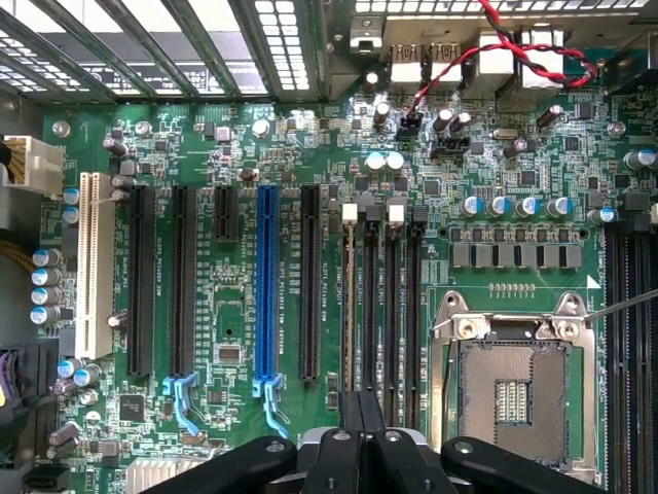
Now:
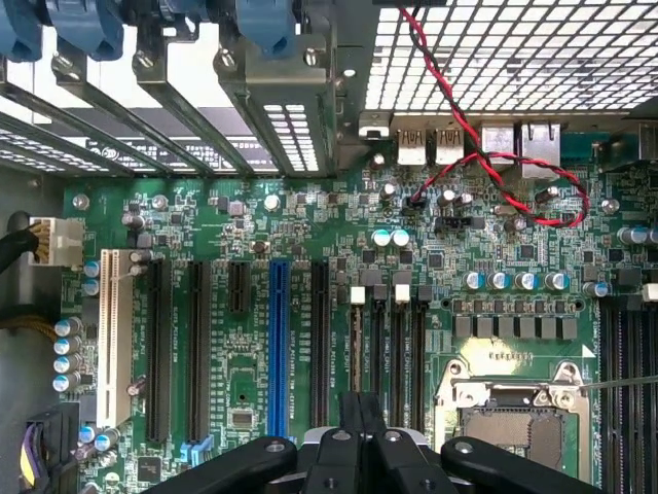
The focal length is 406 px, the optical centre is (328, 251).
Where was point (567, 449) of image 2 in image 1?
[570, 384]
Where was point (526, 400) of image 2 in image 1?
[528, 334]
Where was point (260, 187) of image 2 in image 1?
[249, 113]
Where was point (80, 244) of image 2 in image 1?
[60, 171]
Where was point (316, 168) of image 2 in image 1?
[306, 86]
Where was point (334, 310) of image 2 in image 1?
[326, 240]
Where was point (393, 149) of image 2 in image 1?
[386, 71]
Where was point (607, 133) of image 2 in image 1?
[613, 48]
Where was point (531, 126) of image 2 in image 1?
[532, 32]
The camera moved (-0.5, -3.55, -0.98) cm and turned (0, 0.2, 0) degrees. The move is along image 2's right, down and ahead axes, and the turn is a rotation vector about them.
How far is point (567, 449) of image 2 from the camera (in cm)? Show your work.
Match in image 1: (570, 384)
Lens distortion: small
With the camera's turn undone = (570, 384) rotated by (0, -0.2, 0) degrees = (568, 384)
Shift in y = 384 - 449 = -65 px
Pixels from centre = 384 - 251 = 133 px
Depth = (focal length * move down - pixels from centre * move ahead) / shift = (406 * (-3.55) - 133 * (-0.98)) / (-65) = (-1441.3 - (-130.34)) / (-65) = -1310.96 / (-65) = 20.2 cm
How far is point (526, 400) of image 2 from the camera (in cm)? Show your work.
Match in image 1: (528, 334)
Lens distortion: small
With the camera's turn undone = (528, 334) rotated by (0, -0.2, 0) degrees = (526, 334)
Shift in y = 334 - 400 = -66 px
Pixels from centre = 334 - 251 = 83 px
Depth = (focal length * move down - pixels from centre * move ahead) / shift = (406 * (-3.55) - 83 * (-0.98)) / (-66) = (-1441.3 - (-81.34)) / (-66) = -1359.96 / (-66) = 20.6 cm
